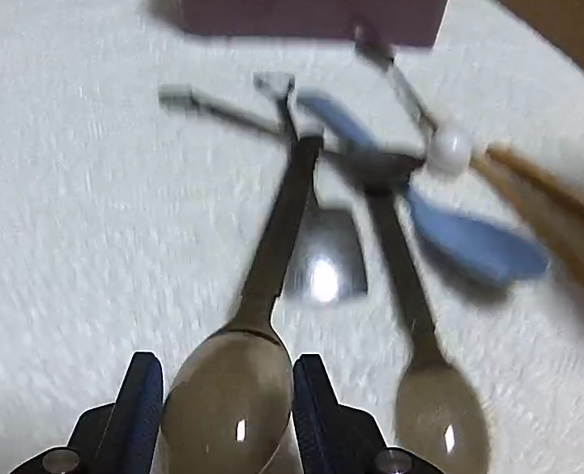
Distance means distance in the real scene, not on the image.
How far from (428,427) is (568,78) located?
334 millimetres

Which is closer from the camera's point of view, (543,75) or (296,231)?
(296,231)

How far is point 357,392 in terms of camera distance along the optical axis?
15.2 centimetres

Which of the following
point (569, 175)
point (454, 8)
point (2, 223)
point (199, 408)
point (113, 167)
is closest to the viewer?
point (199, 408)

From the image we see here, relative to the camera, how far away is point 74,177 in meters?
0.200

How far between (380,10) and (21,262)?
263 millimetres

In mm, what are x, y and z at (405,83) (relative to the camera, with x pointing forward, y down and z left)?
(291, -93, -71)

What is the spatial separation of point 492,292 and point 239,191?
0.367ft

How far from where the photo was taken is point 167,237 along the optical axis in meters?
0.185

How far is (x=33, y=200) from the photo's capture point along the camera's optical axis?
187mm

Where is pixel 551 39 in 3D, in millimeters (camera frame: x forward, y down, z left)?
(597, -273, -375)

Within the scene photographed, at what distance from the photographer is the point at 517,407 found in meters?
0.154

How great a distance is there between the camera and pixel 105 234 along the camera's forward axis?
18.1 cm

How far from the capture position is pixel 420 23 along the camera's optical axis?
31.4 centimetres

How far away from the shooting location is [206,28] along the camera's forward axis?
0.293 metres

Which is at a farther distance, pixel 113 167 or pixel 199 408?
pixel 113 167

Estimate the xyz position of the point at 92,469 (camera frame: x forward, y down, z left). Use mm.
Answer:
(74, 40, 33)

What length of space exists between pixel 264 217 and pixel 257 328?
6.0cm

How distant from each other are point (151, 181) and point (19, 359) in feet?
0.308

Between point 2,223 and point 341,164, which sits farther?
point 341,164

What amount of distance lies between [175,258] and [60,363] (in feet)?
0.187

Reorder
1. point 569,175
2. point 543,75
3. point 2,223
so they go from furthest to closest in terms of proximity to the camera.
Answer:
1. point 543,75
2. point 569,175
3. point 2,223

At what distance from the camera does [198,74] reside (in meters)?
0.267
